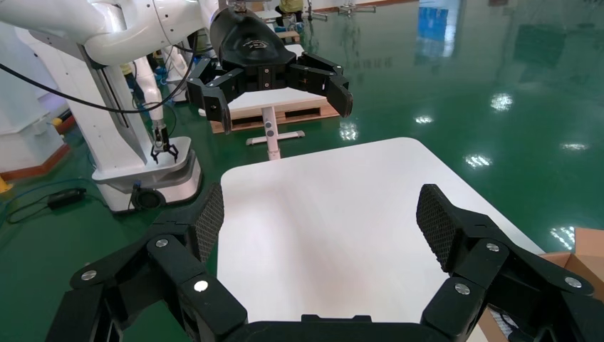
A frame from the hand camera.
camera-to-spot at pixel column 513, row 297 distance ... 94 mm
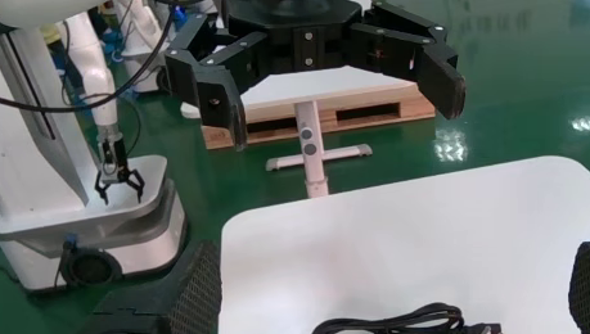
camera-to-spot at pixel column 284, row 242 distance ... 787 mm
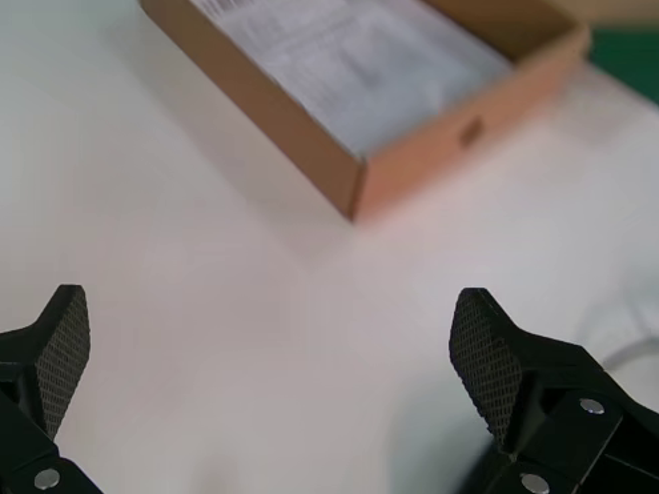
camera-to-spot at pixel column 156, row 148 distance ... 364 mm
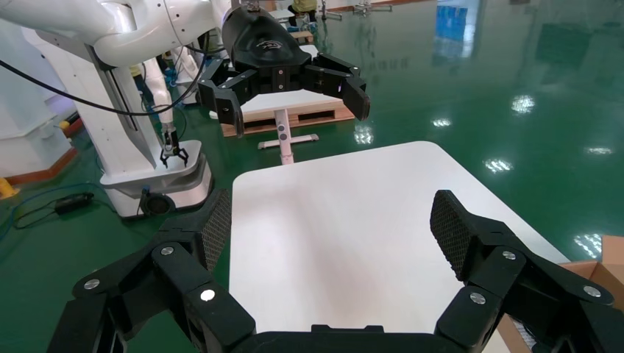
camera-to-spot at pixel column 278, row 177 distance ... 832 mm
